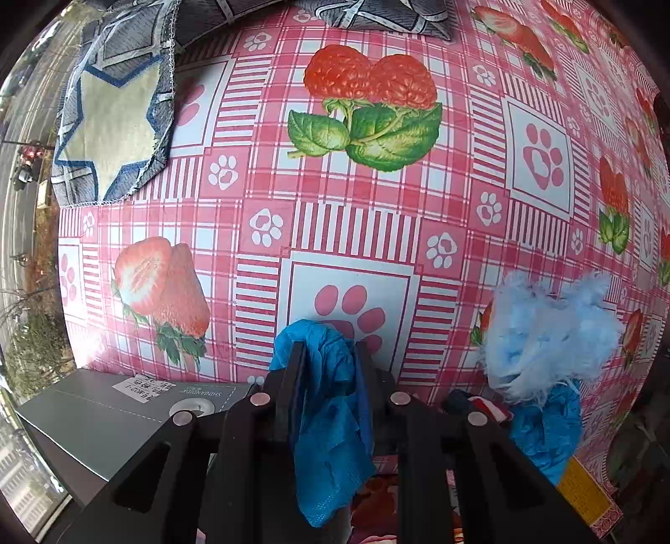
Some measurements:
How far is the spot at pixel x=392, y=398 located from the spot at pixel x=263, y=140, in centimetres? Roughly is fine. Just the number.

14

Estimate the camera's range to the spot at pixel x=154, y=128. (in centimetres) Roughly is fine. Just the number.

11

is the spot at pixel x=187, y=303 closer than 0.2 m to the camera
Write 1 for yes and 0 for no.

1

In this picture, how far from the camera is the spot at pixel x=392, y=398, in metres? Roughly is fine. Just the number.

0.08

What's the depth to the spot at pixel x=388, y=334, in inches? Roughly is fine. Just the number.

5

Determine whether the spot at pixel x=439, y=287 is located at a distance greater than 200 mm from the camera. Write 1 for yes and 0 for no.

0

